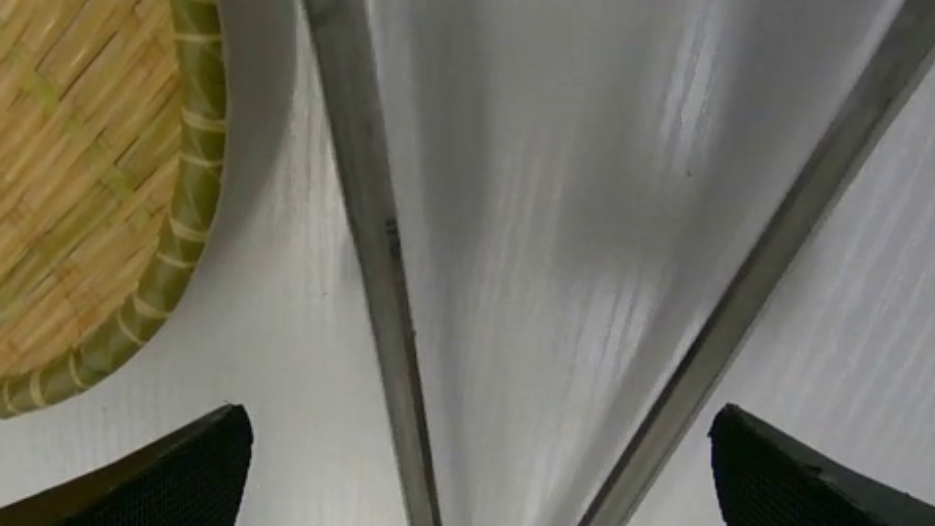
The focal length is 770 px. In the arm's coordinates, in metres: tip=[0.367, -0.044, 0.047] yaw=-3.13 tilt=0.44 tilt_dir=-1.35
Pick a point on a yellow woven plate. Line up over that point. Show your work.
Yellow woven plate: pixel (48, 69)
Going straight down, the gripper lands at: (489, 346)
Gap right in the image ~ -0.084 m
Gap up in the image ~ 0.061 m
Image right, in the arm's axes = (cos(yaw), sin(yaw)) = (cos(-3.13), sin(-3.13)) = (-1.000, -0.012)
Image up, in the arm's axes = (-sin(yaw), cos(yaw)) = (0.012, -1.000)
Move = gap right * image right + gap up * image up = -0.084 * (-1.000, -0.012) + 0.061 * (0.012, -1.000) = (0.085, -0.060) m
New position = tip + move = (0.367, -0.044) + (0.085, -0.060) = (0.452, -0.104) m
Length of the move = sqrt(0.085**2 + (-0.060)**2) = 0.104 m
Lined up before moving (within 0.02 m)? 0.104 >= 0.02, so no
